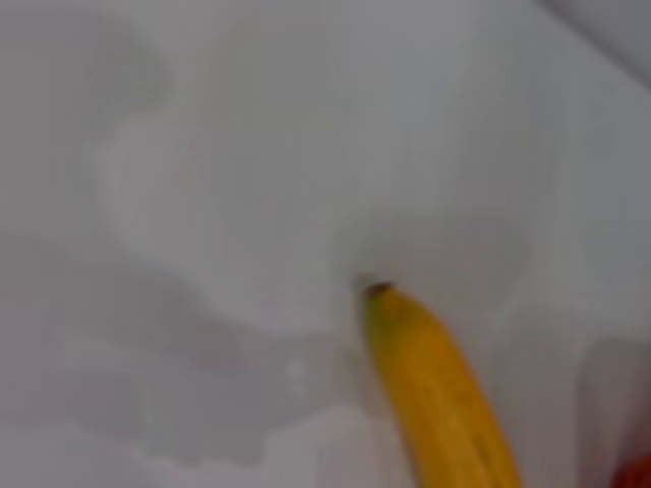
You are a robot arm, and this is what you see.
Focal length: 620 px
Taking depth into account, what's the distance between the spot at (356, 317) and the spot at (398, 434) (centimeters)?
5.3 cm
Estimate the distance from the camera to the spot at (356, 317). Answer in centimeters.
26.4 cm
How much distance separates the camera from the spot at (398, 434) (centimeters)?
26.6 cm
